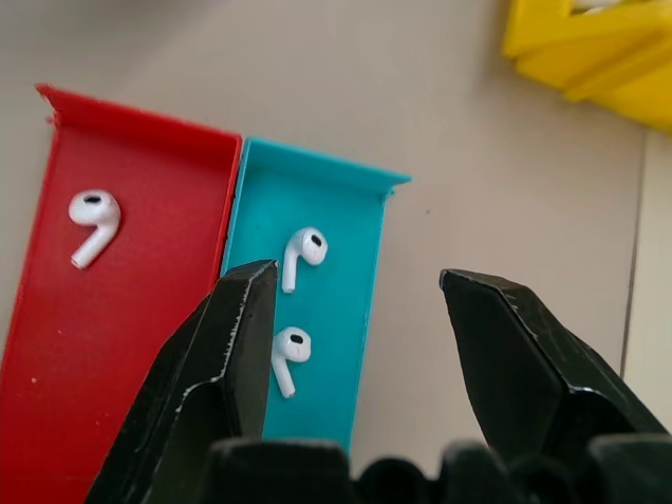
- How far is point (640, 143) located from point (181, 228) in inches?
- about 10.4 in
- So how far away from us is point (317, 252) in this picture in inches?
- about 7.2 in
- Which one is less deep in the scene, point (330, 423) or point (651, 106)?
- point (330, 423)
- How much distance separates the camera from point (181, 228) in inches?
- about 6.9 in
